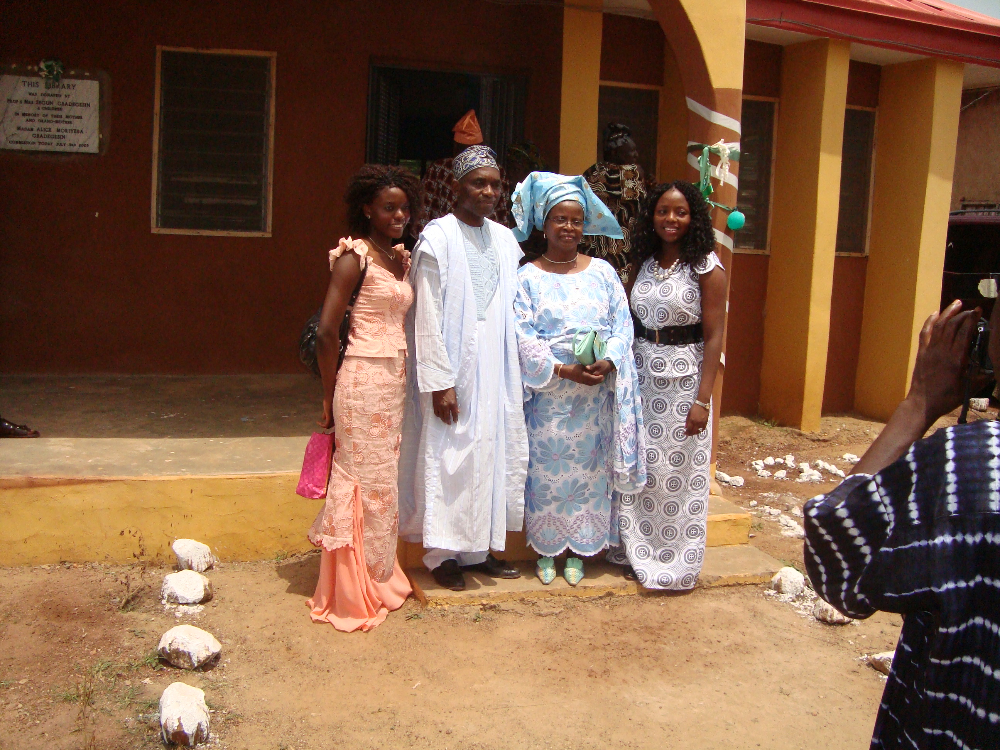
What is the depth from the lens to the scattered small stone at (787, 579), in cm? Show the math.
Opposite edges: (770, 581), (805, 581)
Real span across the view ~ 16.8 cm
Span in pixels = 805 - 770 = 35 px
Focal length ~ 830 px
Depth = focal length * real span / span in pixels = 830 * 16.8 / 35 = 398.4 cm
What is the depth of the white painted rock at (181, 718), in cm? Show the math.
Opposite edges: (184, 683), (184, 746)
Real span across the view ~ 19.8 cm
Span in pixels = 746 - 683 = 63 px
Depth = focal length * real span / span in pixels = 830 * 19.8 / 63 = 260.9 cm
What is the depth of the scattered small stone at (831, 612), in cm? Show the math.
Opposite edges: (815, 601), (848, 623)
Real span across the view ~ 17.9 cm
Span in pixels = sqrt((848 - 815)**2 + (623 - 601)**2) = 40 px
Depth = focal length * real span / span in pixels = 830 * 17.9 / 40 = 371.4 cm
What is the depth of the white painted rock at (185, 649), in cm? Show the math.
Opposite edges: (157, 646), (221, 646)
Real span across the view ~ 23.6 cm
Span in pixels = 221 - 157 = 64 px
Depth = focal length * real span / span in pixels = 830 * 23.6 / 64 = 306.1 cm
